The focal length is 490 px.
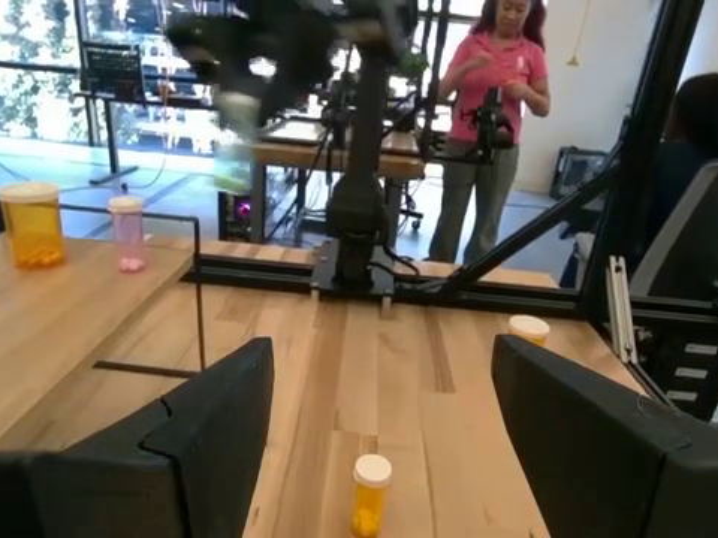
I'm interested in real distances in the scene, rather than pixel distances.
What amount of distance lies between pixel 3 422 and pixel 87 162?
4886 millimetres

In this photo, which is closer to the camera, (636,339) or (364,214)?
(364,214)

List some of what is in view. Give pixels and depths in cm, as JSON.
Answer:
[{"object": "small pink bottle", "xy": [126, 235], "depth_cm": 40.4}]

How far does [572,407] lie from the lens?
0.252ft

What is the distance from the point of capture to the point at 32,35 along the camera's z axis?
3.970m

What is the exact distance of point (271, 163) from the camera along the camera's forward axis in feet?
6.744

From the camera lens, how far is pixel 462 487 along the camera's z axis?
16.54 inches

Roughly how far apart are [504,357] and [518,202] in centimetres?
516.3

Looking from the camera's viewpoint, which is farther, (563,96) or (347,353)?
(563,96)

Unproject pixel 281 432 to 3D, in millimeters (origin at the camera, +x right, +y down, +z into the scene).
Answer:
(-74, 157, 458)

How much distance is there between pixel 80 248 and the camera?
441 mm

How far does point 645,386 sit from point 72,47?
15.954 feet

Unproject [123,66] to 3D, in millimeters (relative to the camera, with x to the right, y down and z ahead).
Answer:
(-1932, -1659, 3869)

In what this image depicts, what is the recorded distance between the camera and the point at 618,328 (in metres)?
0.688

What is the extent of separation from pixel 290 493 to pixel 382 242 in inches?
17.12

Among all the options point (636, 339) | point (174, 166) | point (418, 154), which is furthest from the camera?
point (174, 166)

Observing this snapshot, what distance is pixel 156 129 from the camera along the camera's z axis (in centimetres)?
431.1

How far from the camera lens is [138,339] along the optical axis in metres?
0.576
